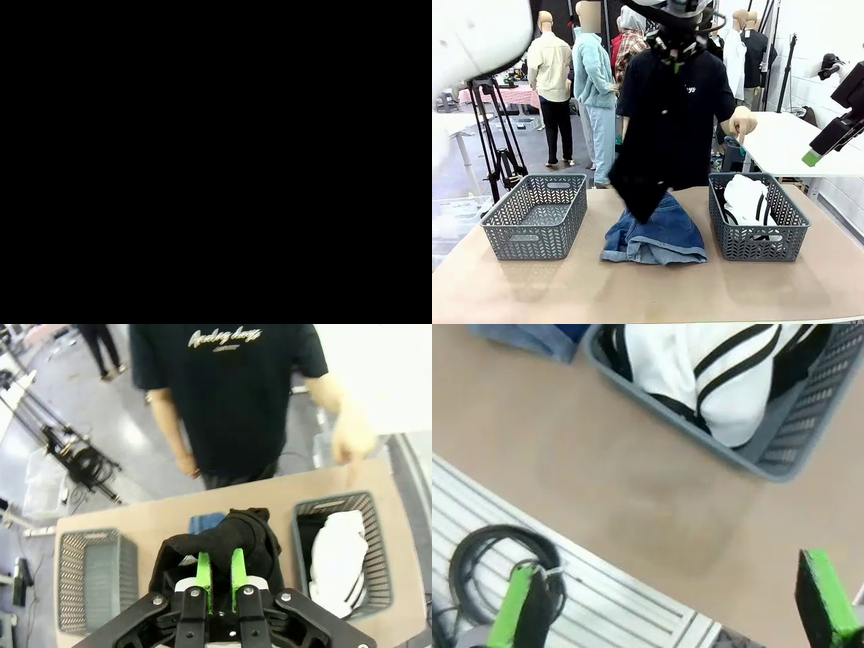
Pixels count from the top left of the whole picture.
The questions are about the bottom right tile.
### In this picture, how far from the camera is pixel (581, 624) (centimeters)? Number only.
64.0

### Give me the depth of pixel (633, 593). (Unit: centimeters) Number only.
64.1

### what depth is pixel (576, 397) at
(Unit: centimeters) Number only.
49.7

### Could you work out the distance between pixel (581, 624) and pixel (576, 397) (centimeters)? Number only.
33.7

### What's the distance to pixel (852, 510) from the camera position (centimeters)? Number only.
50.1

